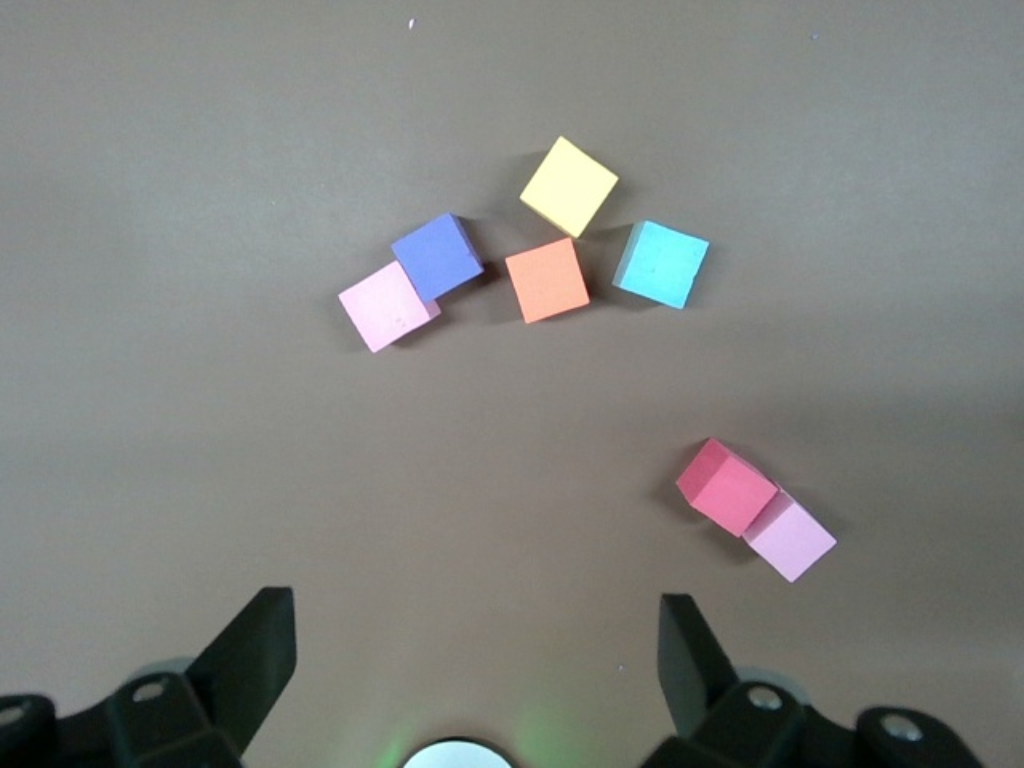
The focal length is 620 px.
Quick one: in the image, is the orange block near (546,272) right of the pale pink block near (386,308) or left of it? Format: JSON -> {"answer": "right"}
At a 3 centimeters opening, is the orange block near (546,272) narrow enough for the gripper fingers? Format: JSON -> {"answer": false}
